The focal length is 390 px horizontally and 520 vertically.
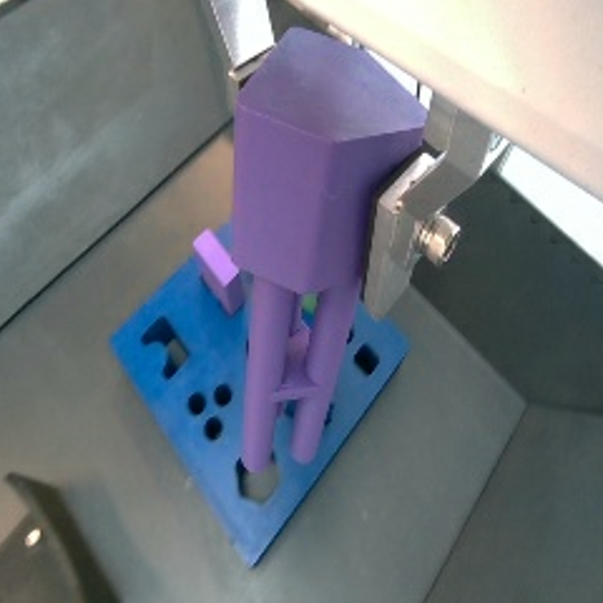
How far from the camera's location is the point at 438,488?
417mm

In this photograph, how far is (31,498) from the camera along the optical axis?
34.8 centimetres

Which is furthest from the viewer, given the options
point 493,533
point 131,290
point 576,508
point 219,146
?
point 219,146

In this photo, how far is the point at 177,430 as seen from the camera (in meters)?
0.38

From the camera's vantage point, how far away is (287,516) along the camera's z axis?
35.9 cm

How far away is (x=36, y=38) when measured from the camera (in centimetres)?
45.6

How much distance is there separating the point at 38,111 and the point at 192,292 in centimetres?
25.2

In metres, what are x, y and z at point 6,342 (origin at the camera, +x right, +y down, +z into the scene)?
(-0.351, 0.037, 0.462)

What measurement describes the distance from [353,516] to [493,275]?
0.24 metres

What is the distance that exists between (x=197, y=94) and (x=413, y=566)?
1.715ft

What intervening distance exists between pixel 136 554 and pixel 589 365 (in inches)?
18.52

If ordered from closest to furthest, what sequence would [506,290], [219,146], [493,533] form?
1. [493,533]
2. [506,290]
3. [219,146]

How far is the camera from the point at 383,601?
380 millimetres

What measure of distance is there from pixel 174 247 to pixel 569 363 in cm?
46.4

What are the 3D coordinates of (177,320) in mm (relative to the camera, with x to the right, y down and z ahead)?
(-134, 15, 423)

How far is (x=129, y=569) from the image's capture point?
0.39 meters

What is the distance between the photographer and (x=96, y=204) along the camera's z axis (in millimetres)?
502

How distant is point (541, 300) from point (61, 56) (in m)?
0.58

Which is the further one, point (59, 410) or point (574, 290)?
point (59, 410)

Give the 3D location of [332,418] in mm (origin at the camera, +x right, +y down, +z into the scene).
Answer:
(31, 88, 391)

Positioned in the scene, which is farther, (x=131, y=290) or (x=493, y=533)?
(x=131, y=290)

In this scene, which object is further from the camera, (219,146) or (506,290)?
(219,146)

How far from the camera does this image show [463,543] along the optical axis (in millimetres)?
390
